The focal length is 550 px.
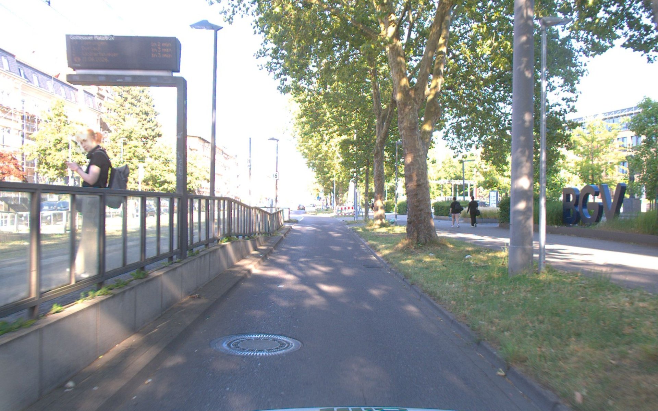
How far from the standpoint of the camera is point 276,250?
18.4 metres

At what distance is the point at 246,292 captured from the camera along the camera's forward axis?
9.74 meters

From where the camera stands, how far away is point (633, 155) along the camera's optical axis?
34969 mm

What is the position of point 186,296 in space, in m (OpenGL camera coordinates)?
(-2.12, -1.28, -7.91)

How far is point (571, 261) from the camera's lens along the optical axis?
41.0ft

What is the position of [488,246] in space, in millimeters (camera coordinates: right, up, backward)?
(4723, -1290, -16973)

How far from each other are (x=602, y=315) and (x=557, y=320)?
0.55 m

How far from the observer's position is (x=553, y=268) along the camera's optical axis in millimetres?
10878

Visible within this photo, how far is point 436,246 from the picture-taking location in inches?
639

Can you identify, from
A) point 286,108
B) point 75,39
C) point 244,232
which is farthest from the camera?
point 286,108

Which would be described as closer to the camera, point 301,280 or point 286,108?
point 301,280

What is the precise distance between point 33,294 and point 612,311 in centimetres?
625

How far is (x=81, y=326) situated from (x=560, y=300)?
6.13 meters

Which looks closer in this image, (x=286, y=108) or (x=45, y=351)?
(x=45, y=351)

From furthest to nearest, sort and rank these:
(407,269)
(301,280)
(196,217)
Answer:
(407,269) → (301,280) → (196,217)

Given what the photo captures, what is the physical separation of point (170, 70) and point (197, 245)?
8.97ft

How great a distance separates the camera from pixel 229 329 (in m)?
6.90

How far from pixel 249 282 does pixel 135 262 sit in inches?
195

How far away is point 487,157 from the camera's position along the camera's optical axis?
31609 millimetres

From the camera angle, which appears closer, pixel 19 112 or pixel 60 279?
pixel 60 279

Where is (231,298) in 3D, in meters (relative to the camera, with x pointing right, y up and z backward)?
(-1.66, -1.49, -8.99)

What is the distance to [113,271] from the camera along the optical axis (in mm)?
5510

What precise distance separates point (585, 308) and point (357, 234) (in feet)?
63.5
